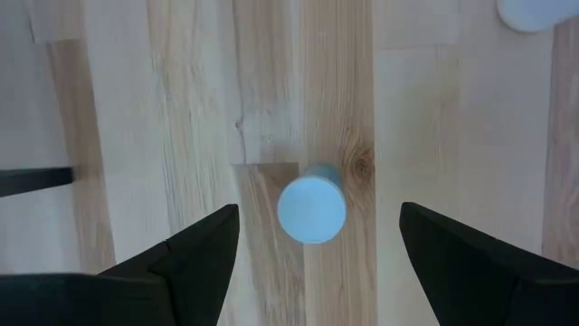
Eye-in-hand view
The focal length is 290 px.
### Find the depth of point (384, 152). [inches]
6.5

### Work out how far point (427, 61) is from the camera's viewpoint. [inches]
6.1

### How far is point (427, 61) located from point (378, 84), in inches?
1.1

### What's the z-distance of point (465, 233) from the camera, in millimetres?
79

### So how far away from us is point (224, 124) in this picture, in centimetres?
17.7

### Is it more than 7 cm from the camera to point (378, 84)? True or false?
True.

